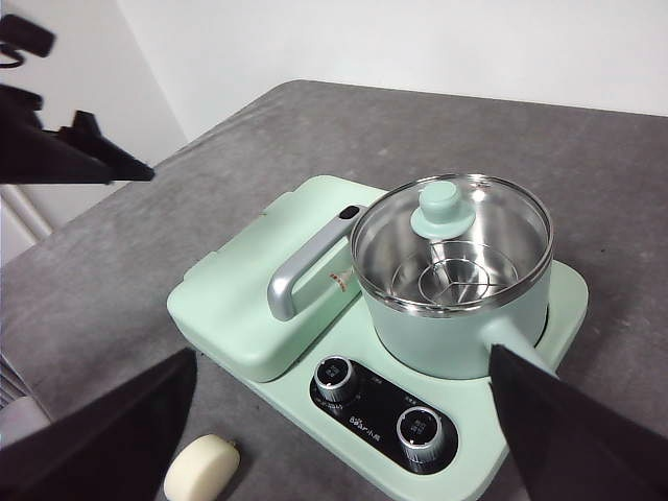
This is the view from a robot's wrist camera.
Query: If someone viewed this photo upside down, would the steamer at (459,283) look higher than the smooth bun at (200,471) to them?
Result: No
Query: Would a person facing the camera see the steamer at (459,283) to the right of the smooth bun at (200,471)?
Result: No
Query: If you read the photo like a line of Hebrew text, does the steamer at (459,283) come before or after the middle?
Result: Before
